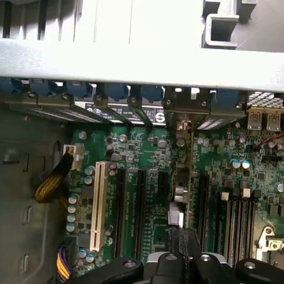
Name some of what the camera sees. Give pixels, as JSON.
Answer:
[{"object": "gpu", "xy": [179, 197]}]

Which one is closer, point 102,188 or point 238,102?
point 238,102

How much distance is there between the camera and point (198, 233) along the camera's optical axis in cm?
24.6

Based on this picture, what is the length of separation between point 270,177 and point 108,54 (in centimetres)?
21.0

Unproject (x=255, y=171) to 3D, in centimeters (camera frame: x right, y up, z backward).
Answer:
(11.4, -3.0, -24.4)

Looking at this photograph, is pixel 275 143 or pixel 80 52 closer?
pixel 80 52

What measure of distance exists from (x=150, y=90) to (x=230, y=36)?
0.17m

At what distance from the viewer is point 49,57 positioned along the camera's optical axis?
4.33 inches

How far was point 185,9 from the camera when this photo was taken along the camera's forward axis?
272 millimetres

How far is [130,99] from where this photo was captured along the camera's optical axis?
149 millimetres

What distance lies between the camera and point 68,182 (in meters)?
0.26

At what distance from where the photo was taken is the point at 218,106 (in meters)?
0.14

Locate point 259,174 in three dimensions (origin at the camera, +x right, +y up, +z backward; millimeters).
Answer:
(117, -32, -243)

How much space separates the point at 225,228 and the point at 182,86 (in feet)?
0.61

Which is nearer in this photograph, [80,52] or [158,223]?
[80,52]

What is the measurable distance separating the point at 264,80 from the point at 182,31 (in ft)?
0.64

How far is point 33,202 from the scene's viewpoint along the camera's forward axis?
0.21 m

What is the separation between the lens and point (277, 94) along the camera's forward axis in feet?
0.39
